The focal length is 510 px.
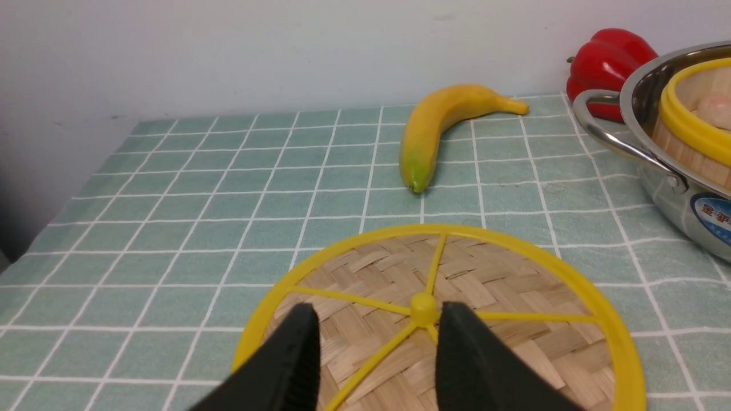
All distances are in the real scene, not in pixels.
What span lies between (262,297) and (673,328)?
252 millimetres

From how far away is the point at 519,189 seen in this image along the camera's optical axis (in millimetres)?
424

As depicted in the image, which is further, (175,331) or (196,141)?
(196,141)

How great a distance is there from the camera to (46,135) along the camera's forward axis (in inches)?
25.28

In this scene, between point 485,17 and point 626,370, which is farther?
point 485,17

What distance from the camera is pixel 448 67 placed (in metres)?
0.56

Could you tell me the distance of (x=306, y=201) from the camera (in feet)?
1.45

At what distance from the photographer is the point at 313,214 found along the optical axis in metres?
0.43

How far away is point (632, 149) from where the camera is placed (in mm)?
333

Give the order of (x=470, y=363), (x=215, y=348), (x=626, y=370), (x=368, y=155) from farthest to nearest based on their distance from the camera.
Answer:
(x=368, y=155)
(x=215, y=348)
(x=626, y=370)
(x=470, y=363)

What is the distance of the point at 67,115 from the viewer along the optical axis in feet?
2.04

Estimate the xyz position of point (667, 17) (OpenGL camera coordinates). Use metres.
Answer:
(0.297, 0.193, -0.513)

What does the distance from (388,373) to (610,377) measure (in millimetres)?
109

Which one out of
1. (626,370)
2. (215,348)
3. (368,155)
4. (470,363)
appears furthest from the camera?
(368,155)

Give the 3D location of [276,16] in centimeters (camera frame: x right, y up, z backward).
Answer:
(-9.3, 20.0, -53.1)

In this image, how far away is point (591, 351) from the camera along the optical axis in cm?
26.6

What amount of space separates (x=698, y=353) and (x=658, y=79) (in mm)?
232

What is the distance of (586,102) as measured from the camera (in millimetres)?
387

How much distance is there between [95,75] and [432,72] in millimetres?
378

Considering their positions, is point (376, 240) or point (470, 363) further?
point (376, 240)

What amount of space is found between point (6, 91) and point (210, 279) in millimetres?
434

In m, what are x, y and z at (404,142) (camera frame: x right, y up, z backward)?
(0.033, 0.061, -0.454)

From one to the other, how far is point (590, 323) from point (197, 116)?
1.617 feet
